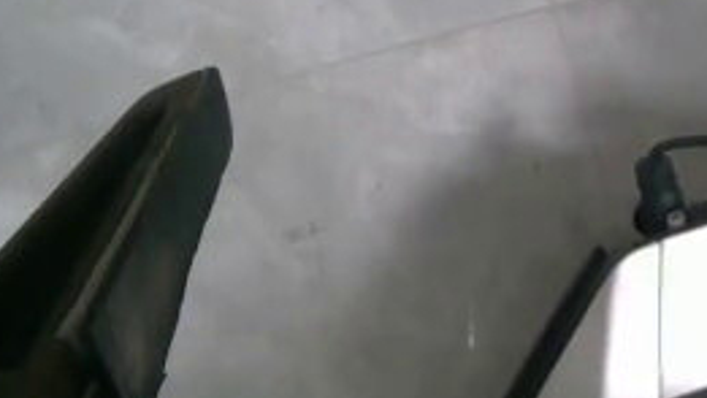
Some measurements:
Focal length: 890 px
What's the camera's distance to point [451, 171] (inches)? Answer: 30.0
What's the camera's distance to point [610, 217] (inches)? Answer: 29.3
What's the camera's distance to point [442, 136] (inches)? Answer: 30.1
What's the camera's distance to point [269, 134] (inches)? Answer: 30.7
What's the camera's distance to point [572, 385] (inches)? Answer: 19.2
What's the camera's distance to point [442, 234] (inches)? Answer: 29.9
